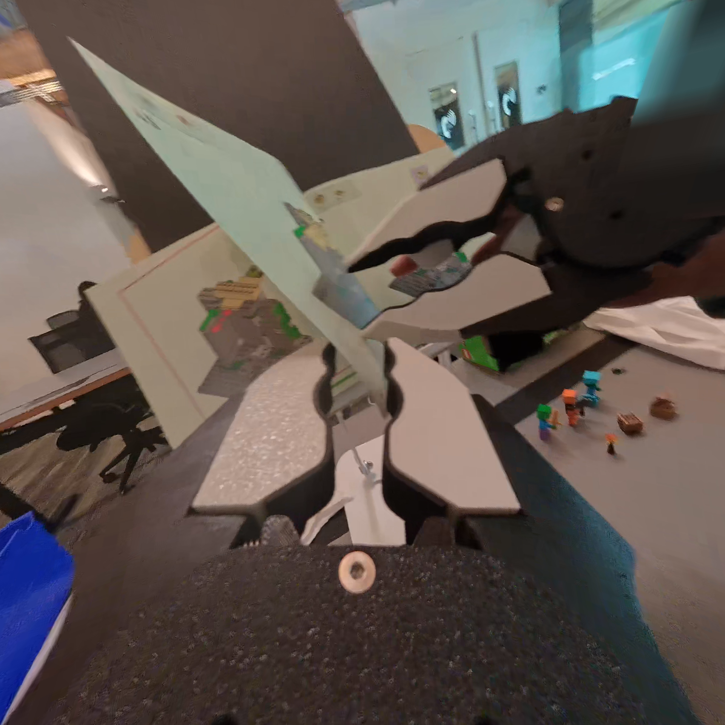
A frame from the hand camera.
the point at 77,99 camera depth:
0.259 m.
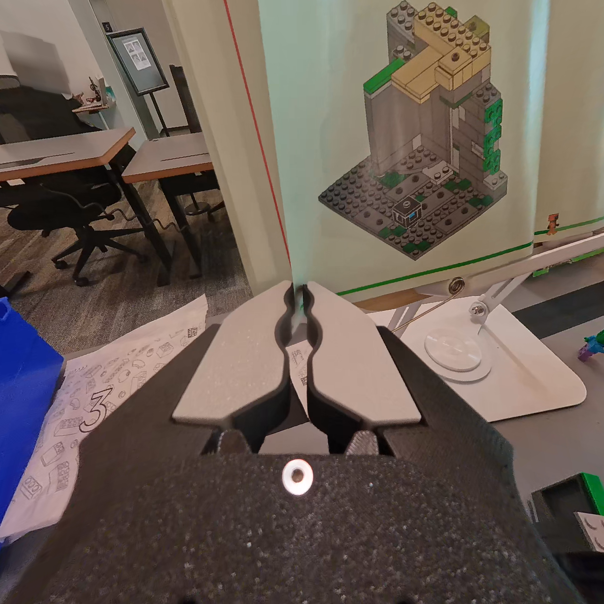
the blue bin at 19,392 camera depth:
0.262 m.
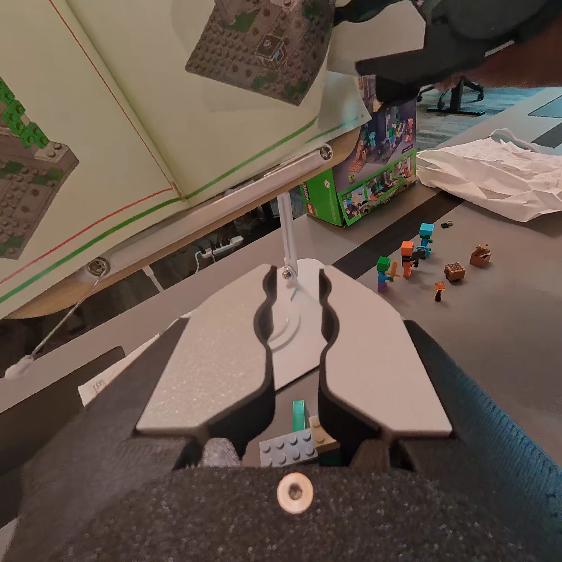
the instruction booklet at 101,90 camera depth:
0.182 m.
